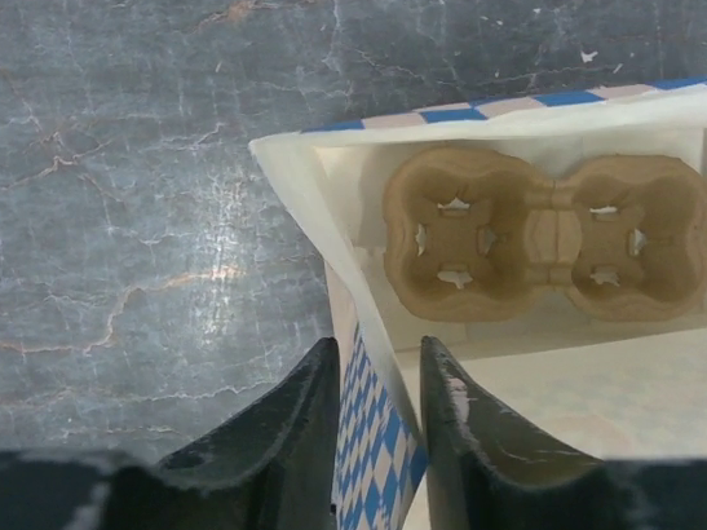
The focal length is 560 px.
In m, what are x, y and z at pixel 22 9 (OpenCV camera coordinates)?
(-0.203, -0.157, 0.357)

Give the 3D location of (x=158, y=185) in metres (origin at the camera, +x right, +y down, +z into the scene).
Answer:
(-0.128, -0.052, 0.377)

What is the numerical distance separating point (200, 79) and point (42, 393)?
0.242 metres

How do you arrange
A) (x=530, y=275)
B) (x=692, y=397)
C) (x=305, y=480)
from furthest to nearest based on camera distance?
(x=530, y=275) > (x=692, y=397) > (x=305, y=480)

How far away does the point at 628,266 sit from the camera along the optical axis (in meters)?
0.379

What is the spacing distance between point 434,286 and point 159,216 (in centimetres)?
18.8

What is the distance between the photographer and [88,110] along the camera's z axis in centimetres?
36.8

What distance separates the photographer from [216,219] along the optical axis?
1.251 feet

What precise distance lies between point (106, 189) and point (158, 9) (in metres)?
0.118

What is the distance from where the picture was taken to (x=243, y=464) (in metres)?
0.071

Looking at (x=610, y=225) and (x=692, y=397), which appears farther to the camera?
(x=610, y=225)

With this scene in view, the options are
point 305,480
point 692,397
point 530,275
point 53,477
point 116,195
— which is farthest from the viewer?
point 116,195

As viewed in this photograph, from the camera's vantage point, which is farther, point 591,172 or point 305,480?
point 591,172

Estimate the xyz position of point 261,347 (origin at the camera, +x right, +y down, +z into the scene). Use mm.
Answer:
(-64, 58, 396)

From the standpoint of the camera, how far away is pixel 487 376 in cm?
30.6

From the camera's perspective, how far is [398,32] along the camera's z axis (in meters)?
0.366

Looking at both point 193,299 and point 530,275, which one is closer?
point 530,275

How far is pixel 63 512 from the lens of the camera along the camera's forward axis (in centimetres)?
3.2

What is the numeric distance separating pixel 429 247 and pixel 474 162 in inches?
2.61

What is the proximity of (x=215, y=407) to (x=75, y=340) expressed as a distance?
10.5 cm

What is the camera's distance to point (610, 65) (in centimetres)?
37.3

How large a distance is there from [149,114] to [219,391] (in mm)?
193

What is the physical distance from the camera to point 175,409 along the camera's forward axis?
40.1cm
